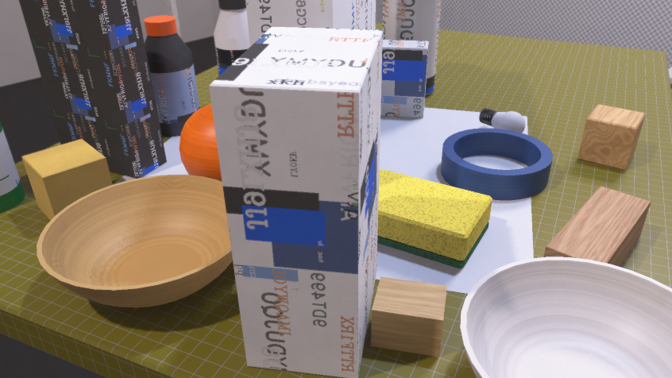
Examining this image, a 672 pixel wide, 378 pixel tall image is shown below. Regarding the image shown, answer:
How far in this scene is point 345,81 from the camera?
236mm

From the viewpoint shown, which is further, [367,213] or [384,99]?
[384,99]

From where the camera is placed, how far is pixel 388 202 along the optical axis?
1.369 ft

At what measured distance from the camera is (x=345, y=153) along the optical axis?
241 mm

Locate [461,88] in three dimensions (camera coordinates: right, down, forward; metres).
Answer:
(0.158, -0.126, 0.708)

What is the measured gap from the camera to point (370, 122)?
279 millimetres

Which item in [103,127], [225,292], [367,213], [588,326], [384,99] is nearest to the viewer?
[367,213]

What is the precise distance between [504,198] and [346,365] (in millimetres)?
231

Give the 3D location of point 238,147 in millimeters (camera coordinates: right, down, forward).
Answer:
(-43, -18, 249)

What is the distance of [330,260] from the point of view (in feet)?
0.89

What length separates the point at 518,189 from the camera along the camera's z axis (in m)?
0.47

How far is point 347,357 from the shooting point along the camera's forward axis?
30.2 centimetres

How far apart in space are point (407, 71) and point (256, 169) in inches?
15.16

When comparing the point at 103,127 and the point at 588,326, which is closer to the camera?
the point at 588,326

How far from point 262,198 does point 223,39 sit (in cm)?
38.0

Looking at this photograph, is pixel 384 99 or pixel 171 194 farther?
pixel 384 99

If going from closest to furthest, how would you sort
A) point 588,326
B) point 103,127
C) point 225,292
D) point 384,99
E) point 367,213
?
1. point 367,213
2. point 588,326
3. point 225,292
4. point 103,127
5. point 384,99

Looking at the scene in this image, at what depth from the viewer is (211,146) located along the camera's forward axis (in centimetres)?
44.3

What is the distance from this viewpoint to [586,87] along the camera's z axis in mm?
704

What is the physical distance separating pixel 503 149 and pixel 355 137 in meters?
0.34

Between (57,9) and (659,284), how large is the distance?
1.561 ft

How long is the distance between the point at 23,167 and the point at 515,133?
1.534 feet

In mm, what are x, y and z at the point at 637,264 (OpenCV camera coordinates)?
(212, 53, 394)
